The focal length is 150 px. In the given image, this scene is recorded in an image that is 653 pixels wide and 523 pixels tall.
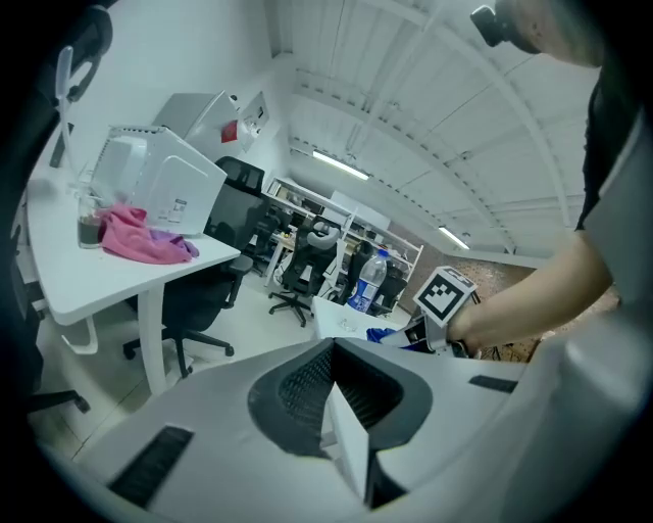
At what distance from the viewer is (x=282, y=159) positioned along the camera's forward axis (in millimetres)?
3325

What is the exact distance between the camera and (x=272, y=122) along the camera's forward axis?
5.642 ft

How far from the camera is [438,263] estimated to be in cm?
458.4

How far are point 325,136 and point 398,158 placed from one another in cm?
155.8

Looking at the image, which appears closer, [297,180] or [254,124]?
[254,124]

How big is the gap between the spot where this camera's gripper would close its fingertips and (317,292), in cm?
161.2

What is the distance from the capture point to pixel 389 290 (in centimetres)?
231.9

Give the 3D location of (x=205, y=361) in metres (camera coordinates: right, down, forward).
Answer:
(-0.783, 0.652, 0.690)

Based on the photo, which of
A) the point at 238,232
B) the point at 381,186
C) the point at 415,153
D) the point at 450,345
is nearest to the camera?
the point at 450,345

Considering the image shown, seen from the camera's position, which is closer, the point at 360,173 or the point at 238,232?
the point at 238,232

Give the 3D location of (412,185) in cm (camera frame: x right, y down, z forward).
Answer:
(187.1, -164.0, 306.3)

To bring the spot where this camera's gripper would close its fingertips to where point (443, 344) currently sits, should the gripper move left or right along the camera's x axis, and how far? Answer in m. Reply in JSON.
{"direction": "right", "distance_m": 0.158}

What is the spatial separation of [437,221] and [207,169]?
5.024 metres

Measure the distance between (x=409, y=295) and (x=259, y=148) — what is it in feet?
17.962

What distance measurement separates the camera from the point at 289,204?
3392 millimetres

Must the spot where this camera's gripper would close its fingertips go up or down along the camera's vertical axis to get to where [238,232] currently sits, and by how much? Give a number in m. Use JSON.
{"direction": "up", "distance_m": 0.207}

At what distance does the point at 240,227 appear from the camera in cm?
86.2

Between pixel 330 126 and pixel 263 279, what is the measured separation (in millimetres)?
3076

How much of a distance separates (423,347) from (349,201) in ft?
15.489

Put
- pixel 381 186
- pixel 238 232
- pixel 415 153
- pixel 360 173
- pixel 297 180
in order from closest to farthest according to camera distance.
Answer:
1. pixel 238 232
2. pixel 415 153
3. pixel 360 173
4. pixel 381 186
5. pixel 297 180

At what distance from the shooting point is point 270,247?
2870mm

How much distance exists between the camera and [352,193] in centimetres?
434.1

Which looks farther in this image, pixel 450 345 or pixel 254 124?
pixel 254 124

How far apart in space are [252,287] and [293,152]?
3.598 m

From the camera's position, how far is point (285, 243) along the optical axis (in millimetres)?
2365

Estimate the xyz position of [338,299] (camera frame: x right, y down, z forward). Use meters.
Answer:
(0.084, 0.466, 1.638)

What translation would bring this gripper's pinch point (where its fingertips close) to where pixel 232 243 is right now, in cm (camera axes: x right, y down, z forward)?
(-60.6, -13.7, 72.6)
